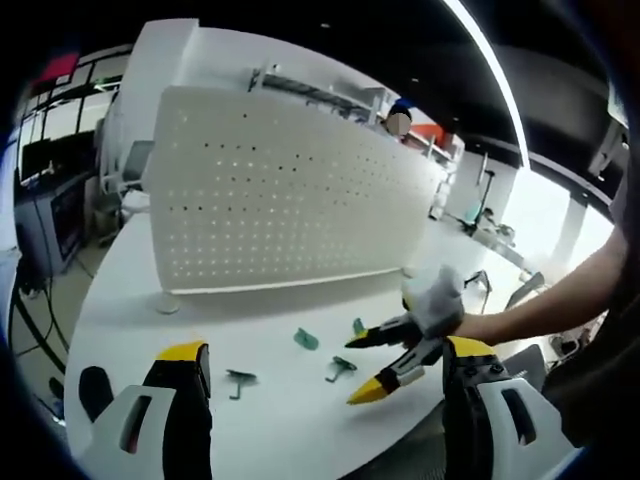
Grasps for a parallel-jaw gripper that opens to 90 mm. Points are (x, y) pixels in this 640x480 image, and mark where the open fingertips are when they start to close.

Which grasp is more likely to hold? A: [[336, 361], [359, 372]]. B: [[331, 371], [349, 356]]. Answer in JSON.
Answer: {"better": "B", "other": "finger_hits_object"}

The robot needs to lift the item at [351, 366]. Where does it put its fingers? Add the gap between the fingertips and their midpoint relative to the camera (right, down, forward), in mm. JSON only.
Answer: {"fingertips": [[337, 373], [344, 354]], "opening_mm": 44, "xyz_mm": [30, 198, 311]}

